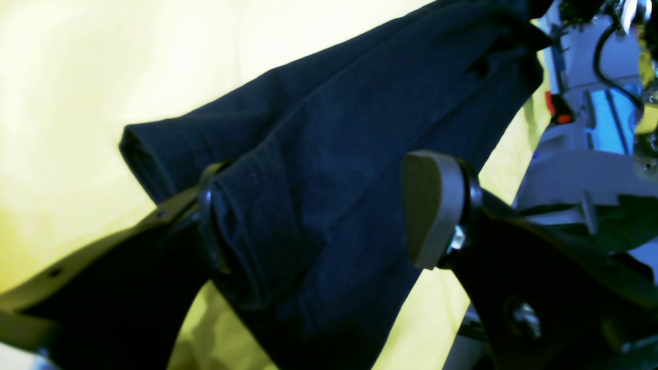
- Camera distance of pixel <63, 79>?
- About 9.8 centimeters.
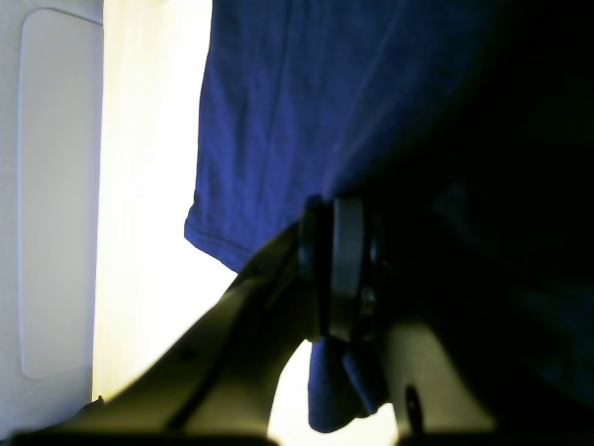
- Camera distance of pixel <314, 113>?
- About 21.1 centimeters.
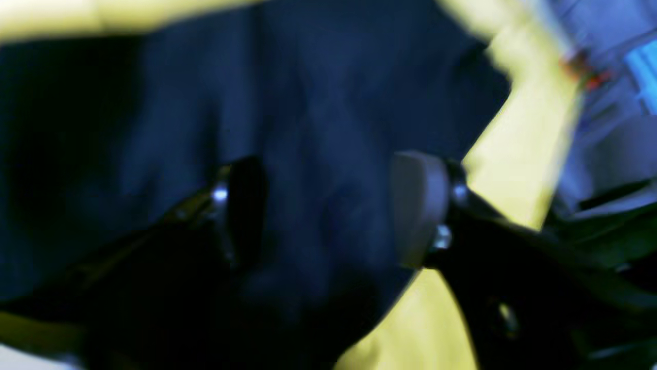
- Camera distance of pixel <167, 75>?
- About 13.6 centimeters.
